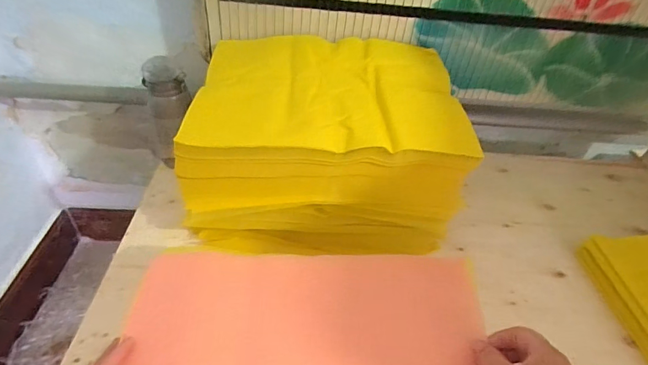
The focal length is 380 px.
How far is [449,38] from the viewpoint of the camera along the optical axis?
0.646 meters

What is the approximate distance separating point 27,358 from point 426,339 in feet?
2.891

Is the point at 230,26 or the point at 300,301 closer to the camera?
the point at 300,301

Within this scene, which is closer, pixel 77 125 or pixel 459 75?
pixel 459 75

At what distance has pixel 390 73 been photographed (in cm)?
54.8

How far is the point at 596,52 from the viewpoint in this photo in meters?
0.685

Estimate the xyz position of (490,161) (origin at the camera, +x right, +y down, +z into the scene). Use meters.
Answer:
(0.346, -0.043, 0.789)

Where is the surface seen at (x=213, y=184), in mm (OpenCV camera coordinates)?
(-135, 3, 461)

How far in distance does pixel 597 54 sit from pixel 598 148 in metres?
0.301

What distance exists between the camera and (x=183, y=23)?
0.735m

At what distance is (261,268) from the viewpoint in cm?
41.8

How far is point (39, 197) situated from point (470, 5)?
1002 millimetres

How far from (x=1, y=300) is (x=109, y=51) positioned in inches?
22.20

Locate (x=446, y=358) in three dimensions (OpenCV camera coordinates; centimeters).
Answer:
(11.5, 16.5, 35.5)

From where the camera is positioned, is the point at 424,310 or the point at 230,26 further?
the point at 230,26

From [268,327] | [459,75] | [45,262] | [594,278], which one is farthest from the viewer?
[45,262]

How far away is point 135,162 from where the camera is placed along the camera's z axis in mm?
932

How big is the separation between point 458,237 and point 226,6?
0.530m

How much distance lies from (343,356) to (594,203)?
0.619m

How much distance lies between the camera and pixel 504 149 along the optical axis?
912mm

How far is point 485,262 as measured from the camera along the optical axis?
1.905 ft

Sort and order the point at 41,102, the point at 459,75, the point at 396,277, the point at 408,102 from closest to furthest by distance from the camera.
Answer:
1. the point at 396,277
2. the point at 408,102
3. the point at 459,75
4. the point at 41,102

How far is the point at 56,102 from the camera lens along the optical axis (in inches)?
31.92
